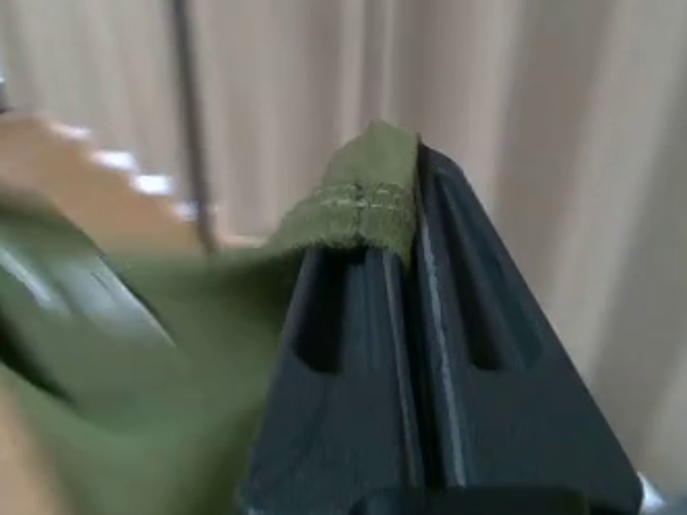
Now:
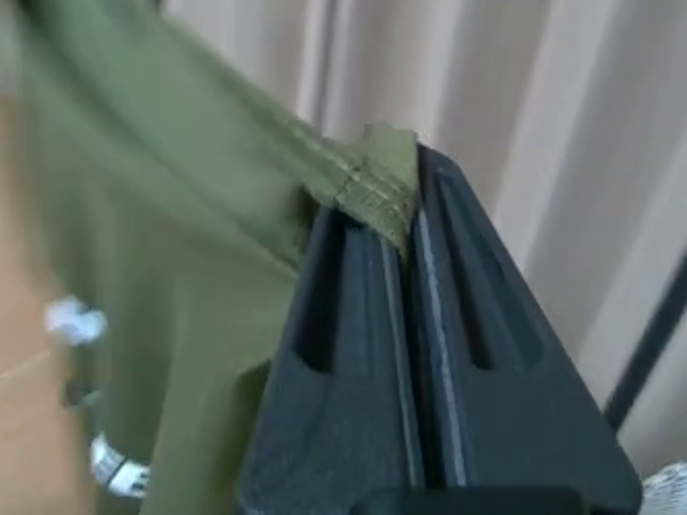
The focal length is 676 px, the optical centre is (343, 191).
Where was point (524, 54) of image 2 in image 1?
[600, 23]
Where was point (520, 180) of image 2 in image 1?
[603, 167]
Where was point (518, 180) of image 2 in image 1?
[601, 168]
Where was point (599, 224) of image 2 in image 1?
out of view
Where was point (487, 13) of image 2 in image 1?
out of view
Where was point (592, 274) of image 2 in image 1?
out of view
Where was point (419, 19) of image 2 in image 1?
out of view
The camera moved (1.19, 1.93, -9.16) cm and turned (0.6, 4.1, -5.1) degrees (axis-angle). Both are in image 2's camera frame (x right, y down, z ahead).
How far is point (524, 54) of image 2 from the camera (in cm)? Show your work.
Same point in image 1: (600, 23)
Lens distortion: small
Corrected for the turn = (600, 23) rotated by (-0.6, -4.1, 5.1) degrees = (559, 55)
Shift in x = 559 - 524 = 35 px
Pixels from centre = 559 - 343 = 216 px
Depth = (focal length × move right - pixels from centre × move ahead) / shift = (676 × 1.19 - 216 × (-9.16)) / 35 = (804.44 - (-1978.56)) / 35 = 2783 / 35 = 79.5 cm
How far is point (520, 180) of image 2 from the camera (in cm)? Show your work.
Same point in image 1: (603, 167)
Lens distortion: small
Corrected for the turn = (603, 167) rotated by (-0.6, -4.1, 5.1) degrees = (550, 195)
Shift in x = 550 - 520 = 30 px
Pixels from centre = 550 - 343 = 207 px
Depth = (focal length × move right - pixels from centre × move ahead) / shift = (676 × 1.19 - 207 × (-9.16)) / 30 = (804.44 - (-1896.12)) / 30 = 2700.56 / 30 = 90.0 cm
